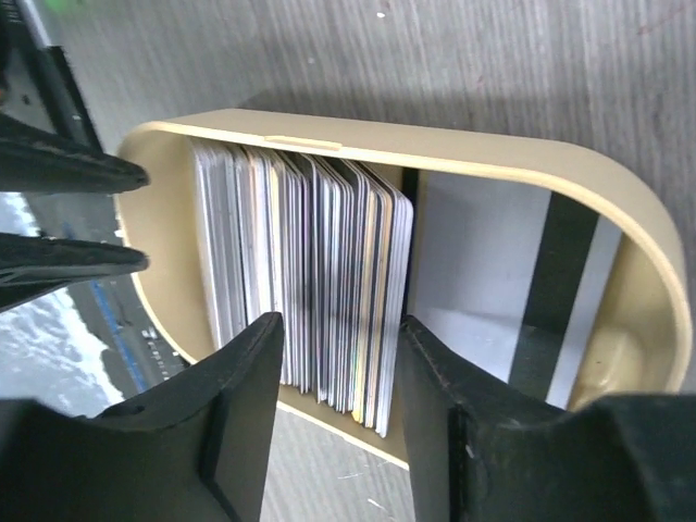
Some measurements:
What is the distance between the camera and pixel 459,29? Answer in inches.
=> 5.2 inches
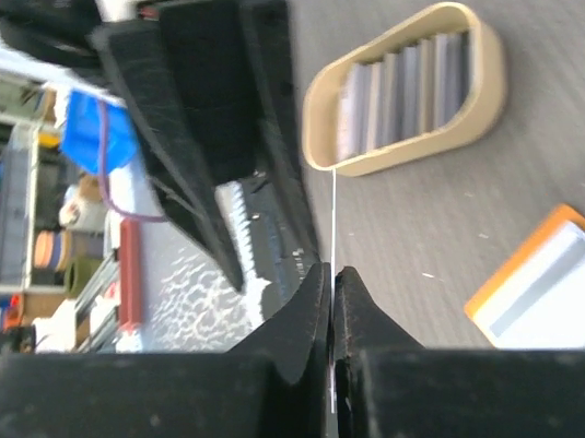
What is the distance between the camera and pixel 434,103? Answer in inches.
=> 13.9 inches
